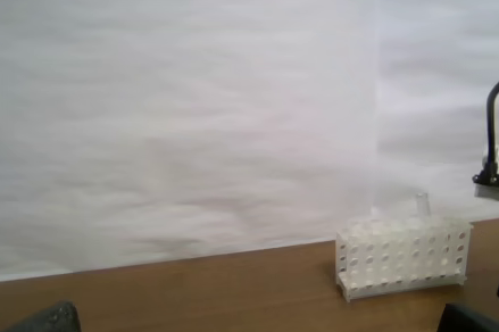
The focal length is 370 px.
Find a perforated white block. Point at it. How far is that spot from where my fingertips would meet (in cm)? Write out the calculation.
Where the fingertips would meet: at (256, 324), depth: about 9.6 cm
Perforated white block: at (406, 255), depth: about 50.9 cm
Ahead = object depth - fingertip depth = 50.9 - 9.6 = 41.3 cm
Right of the fingertips: about 20.9 cm
Down from the fingertips: about 5.7 cm
Straight-line distance = sqrt(ahead^2 + right^2 + down^2) = sqrt(41.3^2 + 20.9^2 + 5.7^2) = 46.6 cm
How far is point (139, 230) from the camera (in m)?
0.64
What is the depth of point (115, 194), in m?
0.61
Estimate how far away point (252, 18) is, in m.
0.55
